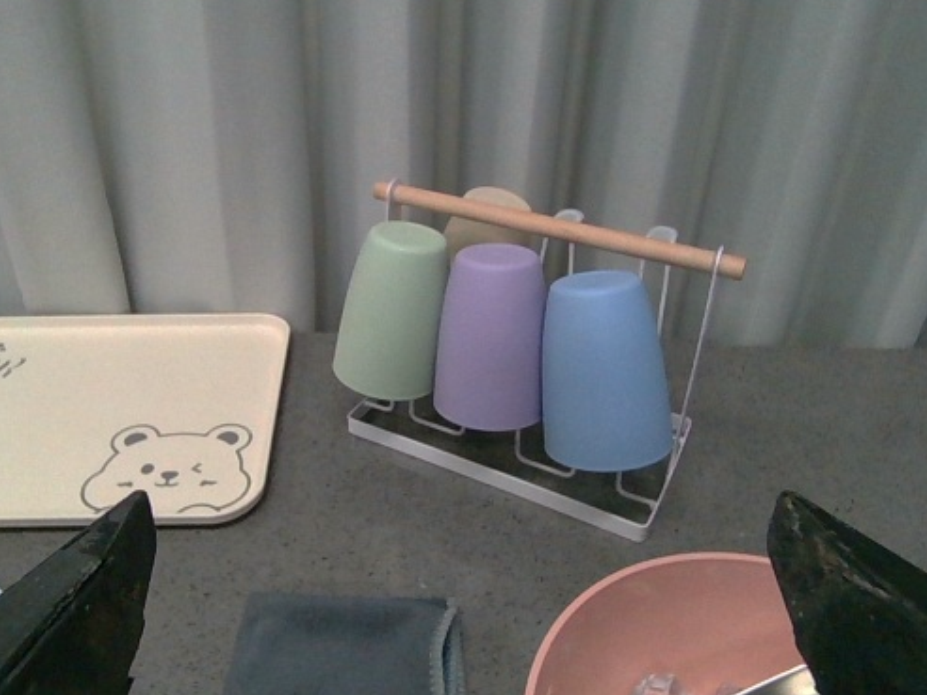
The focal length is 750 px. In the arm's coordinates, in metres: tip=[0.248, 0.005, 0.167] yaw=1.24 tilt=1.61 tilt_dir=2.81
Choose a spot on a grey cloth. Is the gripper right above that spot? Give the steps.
Grey cloth: at (338, 694)
Going straight down, the gripper lands: below the image
Gap right in the image ≈ -0.036 m
Gap up in the image ≈ 0.170 m
Image right, in the arm's axes = (cos(yaw), sin(yaw)) = (cos(1.24), sin(1.24)) = (0.325, 0.946)
Image up, in the arm's axes = (-sin(yaw), cos(yaw)) = (-0.946, 0.325)
Move = gap right · image right + gap up · image up = -0.036 · (0.325, 0.946) + 0.170 · (-0.946, 0.325) = (-0.173, 0.021) m
New position = tip + move = (0.248, 0.005) + (-0.173, 0.021) = (0.075, 0.026) m
Distance to move = √((-0.173)² + 0.021²) = 0.174 m
Lined up (within 0.02 m)? 0.174 ≥ 0.02, so no
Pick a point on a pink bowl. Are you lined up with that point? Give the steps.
Pink bowl: at (686, 675)
Going straight down, the gripper lands: below the image
Gap right in the image ≈ 0.129 m
Gap up in the image ≈ 0.158 m
Image right, in the arm's axes = (cos(yaw), sin(yaw)) = (cos(1.24), sin(1.24)) = (0.325, 0.946)
Image up, in the arm's axes = (-sin(yaw), cos(yaw)) = (-0.946, 0.325)
Move = gap right · image right + gap up · image up = 0.129 · (0.325, 0.946) + 0.158 · (-0.946, 0.325) = (-0.108, 0.173) m
New position = tip + move = (0.248, 0.005) + (-0.108, 0.173) = (0.140, 0.178) m
Distance to move = √((-0.108)² + 0.173²) = 0.204 m
Lined up (within 0.02 m)? 0.204 ≥ 0.02, so no
